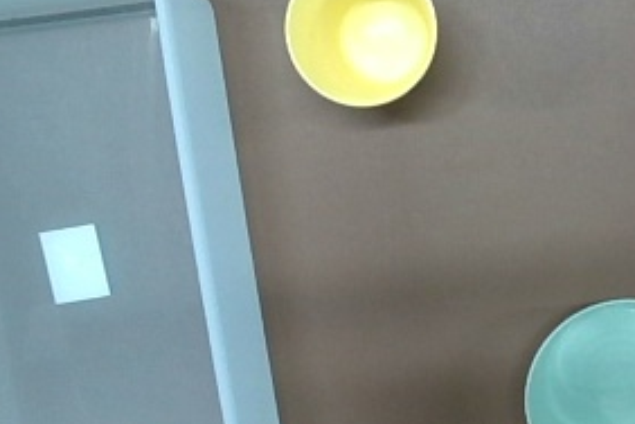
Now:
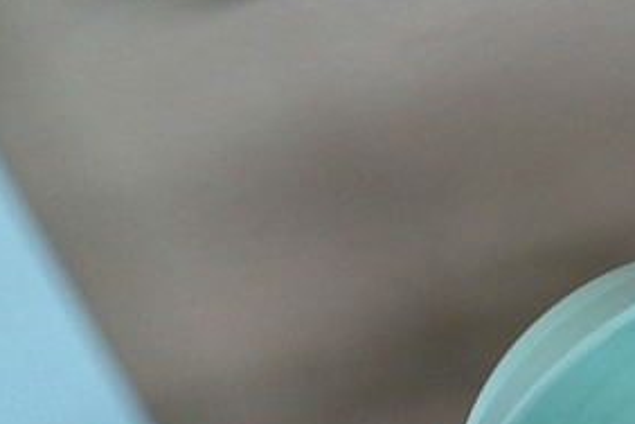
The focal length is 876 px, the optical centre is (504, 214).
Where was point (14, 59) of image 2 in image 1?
[268, 127]
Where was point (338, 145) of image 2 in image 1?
[403, 206]
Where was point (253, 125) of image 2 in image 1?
[366, 185]
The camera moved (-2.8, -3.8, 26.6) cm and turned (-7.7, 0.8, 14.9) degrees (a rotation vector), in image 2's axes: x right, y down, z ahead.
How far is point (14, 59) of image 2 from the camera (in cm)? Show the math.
Same point in image 1: (268, 127)
Lens distortion: small
With the camera's turn undone = (268, 127) rotated by (7.7, -0.8, -14.9) degrees = (220, 74)
Shift in x = 220 - 14 = 206 px
Pixels from centre = 220 - 504 = -284 px
Depth = (focal length · move right - pixels from centre · move ahead) / shift = (876 · (-2.8) - (-284) · 26.6) / 206 = (-2452.8 - (-7554.4)) / 206 = 5101.6 / 206 = 24.8 cm
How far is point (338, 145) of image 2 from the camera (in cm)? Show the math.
Same point in image 1: (403, 206)
Lens distortion: small
With the camera's turn undone = (403, 206) rotated by (7.7, -0.8, -14.9) degrees = (376, 117)
Shift in x = 376 - 338 = 38 px
Pixels from centre = 376 - 504 = -128 px
Depth = (focal length · move right - pixels from centre · move ahead) / shift = (876 · (-2.8) - (-128) · 26.6) / 38 = (-2452.8 - (-3404.8)) / 38 = 952 / 38 = 25.1 cm
